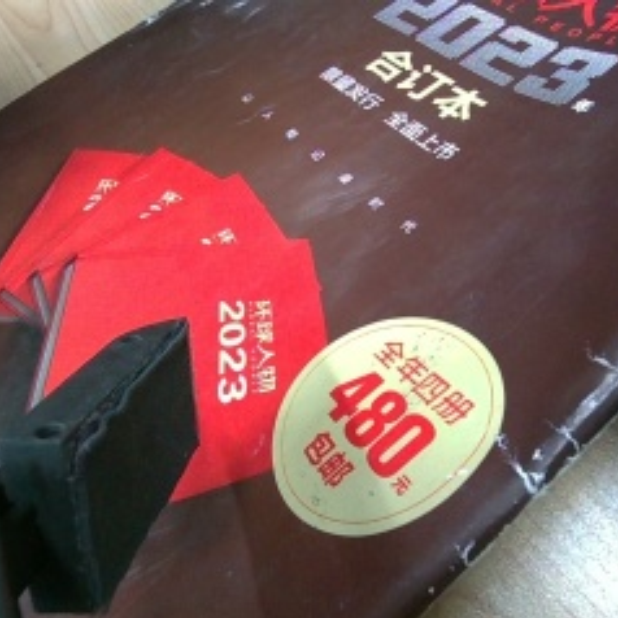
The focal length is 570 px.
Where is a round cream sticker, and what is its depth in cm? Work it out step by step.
Position in the image: (388, 424)
Endpoints: (280, 477), (498, 368)
Apparent span = sqrt((498 - 280)**2 + (477 - 368)**2) = 244 px
Real span ~ 4.6 cm
Distance = focal length * real span / apparent span = 570 * 4.6 / 244 = 10.7 cm
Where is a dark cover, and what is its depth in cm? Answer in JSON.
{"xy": [538, 162], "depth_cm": 13.1}
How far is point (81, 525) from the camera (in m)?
0.06
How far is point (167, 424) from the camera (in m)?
0.08
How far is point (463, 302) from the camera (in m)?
0.12
